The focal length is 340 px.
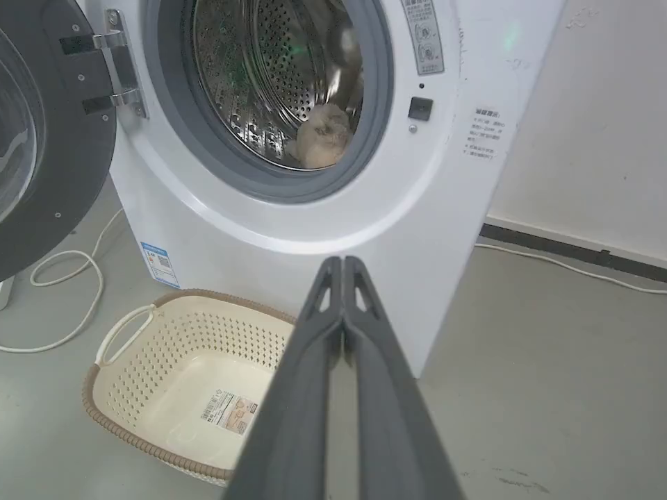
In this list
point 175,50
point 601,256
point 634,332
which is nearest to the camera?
point 175,50

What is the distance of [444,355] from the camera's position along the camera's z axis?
0.689 m

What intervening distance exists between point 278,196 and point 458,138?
0.266 meters

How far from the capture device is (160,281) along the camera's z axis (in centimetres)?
76.2

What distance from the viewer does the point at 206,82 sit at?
53.0 cm

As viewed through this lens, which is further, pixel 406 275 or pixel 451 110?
pixel 406 275

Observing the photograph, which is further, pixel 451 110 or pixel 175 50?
pixel 175 50

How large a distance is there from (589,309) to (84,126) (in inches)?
41.41

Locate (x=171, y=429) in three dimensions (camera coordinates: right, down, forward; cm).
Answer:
(-26.5, 29.3, 54.8)

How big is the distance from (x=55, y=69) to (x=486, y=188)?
0.524m

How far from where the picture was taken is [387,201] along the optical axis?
436 millimetres

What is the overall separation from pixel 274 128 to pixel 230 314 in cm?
44.4

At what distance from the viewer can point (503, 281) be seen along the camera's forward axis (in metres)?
0.858

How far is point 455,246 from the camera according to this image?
416 mm

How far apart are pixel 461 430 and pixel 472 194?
42.9 cm

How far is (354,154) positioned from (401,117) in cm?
7.2

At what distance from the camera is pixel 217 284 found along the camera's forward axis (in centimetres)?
67.2

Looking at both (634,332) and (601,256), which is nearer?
(634,332)

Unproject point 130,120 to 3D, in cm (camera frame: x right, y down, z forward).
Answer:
(-31.2, -20.0, 51.5)

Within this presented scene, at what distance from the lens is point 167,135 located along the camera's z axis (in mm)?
518

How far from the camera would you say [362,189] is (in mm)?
443

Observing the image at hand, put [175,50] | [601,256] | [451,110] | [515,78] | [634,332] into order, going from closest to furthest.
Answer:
[515,78]
[451,110]
[175,50]
[634,332]
[601,256]

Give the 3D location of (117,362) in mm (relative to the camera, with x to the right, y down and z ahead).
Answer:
(-322, 169, 502)
